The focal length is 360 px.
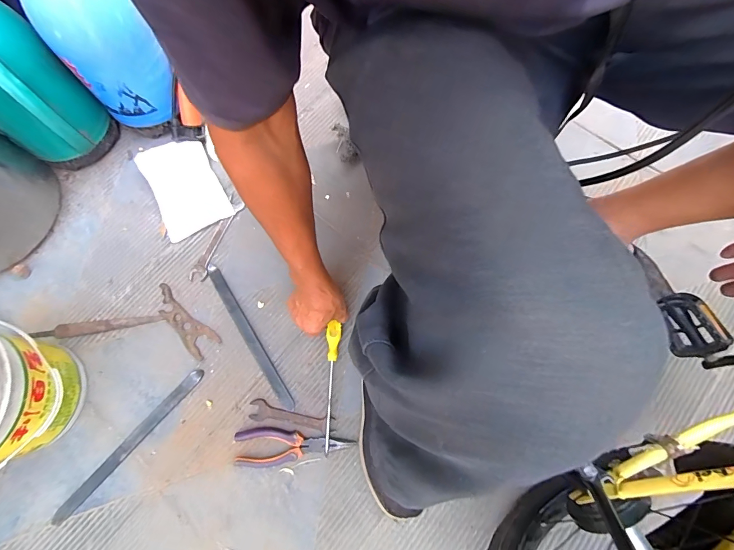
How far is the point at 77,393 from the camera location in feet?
1.866

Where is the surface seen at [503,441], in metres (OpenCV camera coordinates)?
(0.052, 0.063, 0.136)

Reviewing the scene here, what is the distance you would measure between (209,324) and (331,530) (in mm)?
380

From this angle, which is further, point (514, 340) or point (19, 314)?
point (19, 314)

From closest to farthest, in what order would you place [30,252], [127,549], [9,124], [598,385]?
[598,385], [127,549], [9,124], [30,252]

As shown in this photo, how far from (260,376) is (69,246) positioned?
44.6 cm

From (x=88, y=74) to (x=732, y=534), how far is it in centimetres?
105.5

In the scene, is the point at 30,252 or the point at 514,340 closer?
the point at 514,340

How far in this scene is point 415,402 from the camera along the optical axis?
15.5cm

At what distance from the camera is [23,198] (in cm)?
66.0

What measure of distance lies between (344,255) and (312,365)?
0.676 ft

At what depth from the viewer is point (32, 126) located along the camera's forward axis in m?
0.589

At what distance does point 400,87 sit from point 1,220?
0.805 m

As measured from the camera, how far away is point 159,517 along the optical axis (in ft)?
1.754

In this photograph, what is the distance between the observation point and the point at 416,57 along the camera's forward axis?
0.215 m

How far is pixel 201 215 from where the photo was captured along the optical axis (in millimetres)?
687

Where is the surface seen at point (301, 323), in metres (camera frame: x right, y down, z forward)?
(-0.098, 0.072, 0.537)

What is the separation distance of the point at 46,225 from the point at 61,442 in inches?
15.32

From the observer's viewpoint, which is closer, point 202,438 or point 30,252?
point 202,438

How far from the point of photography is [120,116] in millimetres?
671

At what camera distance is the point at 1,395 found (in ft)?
1.425

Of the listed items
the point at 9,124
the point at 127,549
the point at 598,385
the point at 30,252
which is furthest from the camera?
the point at 30,252

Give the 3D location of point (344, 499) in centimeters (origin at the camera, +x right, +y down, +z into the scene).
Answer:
(-3.4, 34.2, 54.8)
